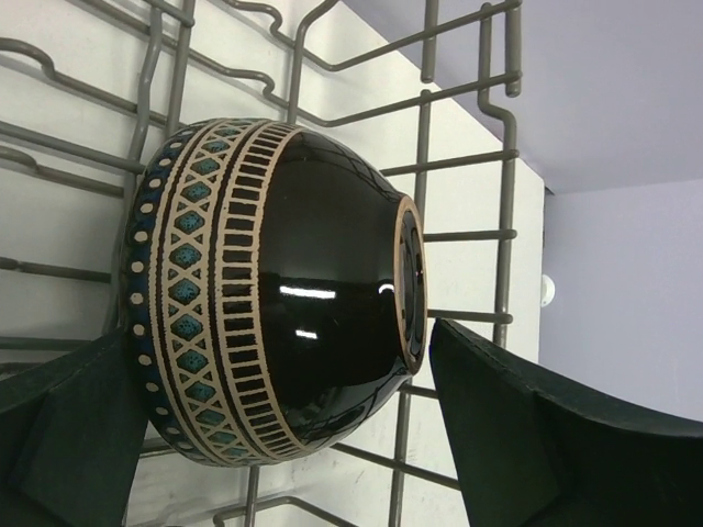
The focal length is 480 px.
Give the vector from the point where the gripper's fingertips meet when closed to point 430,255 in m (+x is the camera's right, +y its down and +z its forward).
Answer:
(0.069, -0.023, 0.173)

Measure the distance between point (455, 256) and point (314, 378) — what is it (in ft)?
0.836

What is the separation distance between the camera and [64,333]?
13.6 cm

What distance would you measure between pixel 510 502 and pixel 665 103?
1.204ft

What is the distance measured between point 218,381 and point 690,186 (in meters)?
0.557

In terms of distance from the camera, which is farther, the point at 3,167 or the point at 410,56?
the point at 410,56

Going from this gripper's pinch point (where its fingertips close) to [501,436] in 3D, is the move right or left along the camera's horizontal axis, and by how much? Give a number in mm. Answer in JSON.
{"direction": "right", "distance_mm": 47}

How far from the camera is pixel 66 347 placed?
135 millimetres

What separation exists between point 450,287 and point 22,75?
281mm

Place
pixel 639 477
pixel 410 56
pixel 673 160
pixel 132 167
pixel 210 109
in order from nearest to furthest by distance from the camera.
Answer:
1. pixel 639 477
2. pixel 132 167
3. pixel 210 109
4. pixel 410 56
5. pixel 673 160

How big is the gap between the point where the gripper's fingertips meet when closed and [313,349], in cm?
4.1

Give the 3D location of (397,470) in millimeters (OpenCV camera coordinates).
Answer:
(18, 82, 192)

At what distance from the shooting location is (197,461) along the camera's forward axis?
12.3 centimetres

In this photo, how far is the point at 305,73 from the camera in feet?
0.739

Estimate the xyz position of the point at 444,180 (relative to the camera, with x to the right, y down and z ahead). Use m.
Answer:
(0.063, -0.057, 0.338)

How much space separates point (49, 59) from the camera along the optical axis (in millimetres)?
128

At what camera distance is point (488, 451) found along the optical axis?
0.105 meters

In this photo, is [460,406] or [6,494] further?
[460,406]

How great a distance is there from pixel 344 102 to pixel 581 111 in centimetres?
22.5

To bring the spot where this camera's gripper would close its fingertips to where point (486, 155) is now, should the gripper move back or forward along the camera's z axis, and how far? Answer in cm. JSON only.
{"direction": "forward", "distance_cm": 3.4}

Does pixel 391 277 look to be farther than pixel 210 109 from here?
No

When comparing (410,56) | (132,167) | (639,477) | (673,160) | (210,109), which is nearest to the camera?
(639,477)

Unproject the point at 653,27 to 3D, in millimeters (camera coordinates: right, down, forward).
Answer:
(168, -132, 282)

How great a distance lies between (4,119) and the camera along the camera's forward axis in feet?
0.408

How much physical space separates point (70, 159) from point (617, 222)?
54.8cm

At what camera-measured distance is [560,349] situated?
553 mm

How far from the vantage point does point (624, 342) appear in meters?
0.519
